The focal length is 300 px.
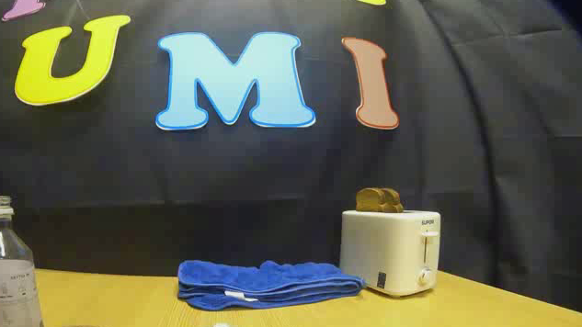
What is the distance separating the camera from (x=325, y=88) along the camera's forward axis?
2.371ft

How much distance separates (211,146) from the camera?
65.1cm

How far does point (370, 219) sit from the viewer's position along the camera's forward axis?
591 millimetres

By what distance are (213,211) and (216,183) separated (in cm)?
7.4

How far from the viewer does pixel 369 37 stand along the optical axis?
762mm

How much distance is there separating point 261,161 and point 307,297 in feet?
1.14

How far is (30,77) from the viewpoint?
1.783 feet

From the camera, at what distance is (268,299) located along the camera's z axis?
1.593ft

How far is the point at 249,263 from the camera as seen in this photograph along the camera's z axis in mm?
645

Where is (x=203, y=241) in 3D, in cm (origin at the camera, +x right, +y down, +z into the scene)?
(-19.6, 20.1, 62.8)

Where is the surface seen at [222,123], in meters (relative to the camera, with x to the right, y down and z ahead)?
(-0.153, -0.106, 0.661)

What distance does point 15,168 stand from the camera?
0.50 m

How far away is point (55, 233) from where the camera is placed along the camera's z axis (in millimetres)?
531

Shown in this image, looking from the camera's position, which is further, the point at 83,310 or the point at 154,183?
the point at 154,183

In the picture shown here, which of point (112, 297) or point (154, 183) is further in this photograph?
point (154, 183)

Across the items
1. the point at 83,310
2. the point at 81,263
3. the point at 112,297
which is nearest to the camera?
the point at 83,310

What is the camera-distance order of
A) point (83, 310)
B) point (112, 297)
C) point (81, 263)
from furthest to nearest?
point (81, 263)
point (112, 297)
point (83, 310)

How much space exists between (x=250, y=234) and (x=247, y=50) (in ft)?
1.66

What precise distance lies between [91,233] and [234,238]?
1.176ft

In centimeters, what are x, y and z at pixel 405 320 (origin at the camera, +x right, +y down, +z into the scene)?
(21.9, 27.5, 41.1)

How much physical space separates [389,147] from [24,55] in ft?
3.49

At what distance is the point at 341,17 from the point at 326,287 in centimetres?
77.8

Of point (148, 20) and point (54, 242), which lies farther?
point (148, 20)
